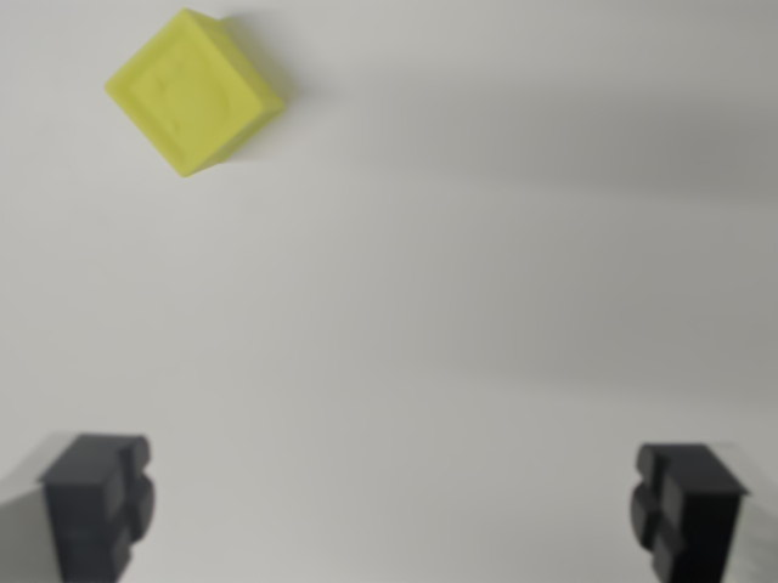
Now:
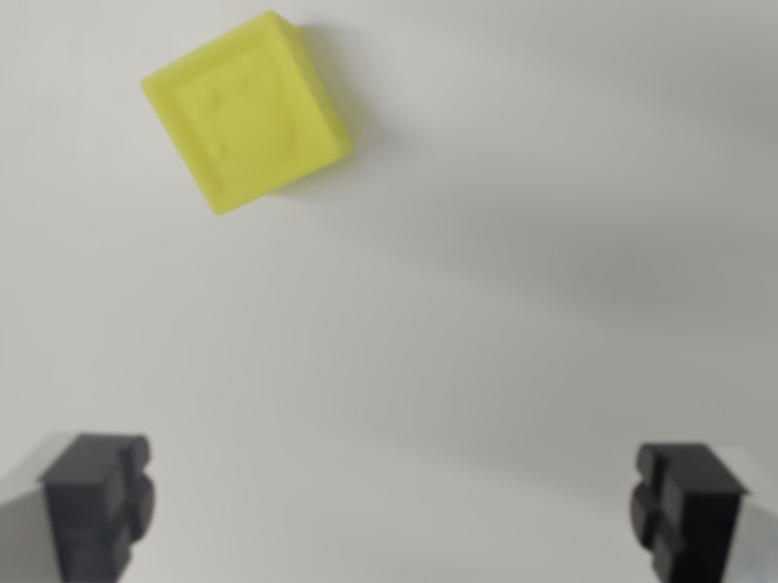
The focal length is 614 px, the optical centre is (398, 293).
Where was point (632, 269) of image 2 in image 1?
[539, 157]
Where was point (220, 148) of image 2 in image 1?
[173, 124]
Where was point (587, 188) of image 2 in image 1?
[484, 97]
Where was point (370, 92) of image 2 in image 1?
[289, 59]
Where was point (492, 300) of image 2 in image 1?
[431, 210]
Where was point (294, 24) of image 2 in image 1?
[216, 18]
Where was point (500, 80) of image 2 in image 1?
[390, 24]
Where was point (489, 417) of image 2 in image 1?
[452, 310]
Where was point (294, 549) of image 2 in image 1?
[321, 456]
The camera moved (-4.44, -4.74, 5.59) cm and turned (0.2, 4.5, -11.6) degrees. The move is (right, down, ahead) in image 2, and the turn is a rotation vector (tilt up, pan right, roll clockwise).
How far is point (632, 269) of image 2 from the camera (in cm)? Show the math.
Match in image 1: (539, 157)
Lens distortion: small
With the camera's turn undone = (539, 157) rotated by (-0.2, -4.5, 11.6) degrees = (513, 187)
Shift in x = 513 - 632 = -119 px
Pixels from centre = 513 - 398 = 115 px
Depth = (focal length * move right - pixels from centre * move ahead) / shift = (614 * (-4.44) - 115 * 5.59) / (-119) = (-2726.16 - 642.85) / (-119) = -3369.01 / (-119) = 28.3 cm
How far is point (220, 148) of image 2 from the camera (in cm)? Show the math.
Match in image 1: (173, 124)
Lens distortion: small
With the camera's turn undone = (173, 124) rotated by (-0.2, -4.5, 11.6) degrees = (157, 73)
Shift in y = 73 - 148 = -75 px
Pixels from centre = 73 - 293 = -220 px
Depth = (focal length * move down - pixels from centre * move ahead) / shift = (614 * (-4.74) - (-220) * 5.59) / (-75) = (-2910.36 - (-1229.8)) / (-75) = -1680.56 / (-75) = 22.4 cm
